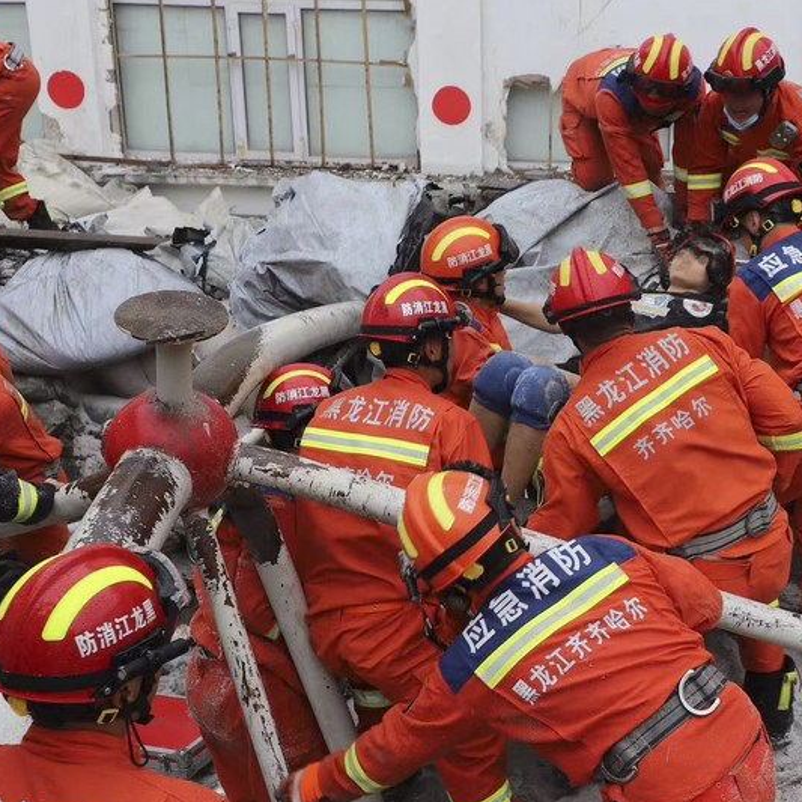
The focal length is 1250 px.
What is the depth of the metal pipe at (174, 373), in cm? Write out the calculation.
Edges: (172, 342), (173, 413)
Real size ≈ 15.1 cm
Size in pixels = √((173 − 172)² + (413 − 342)²) = 71 px
Depth = focal length × real size / size in pixels = 1250 × 15.1 / 71 = 265.8 cm
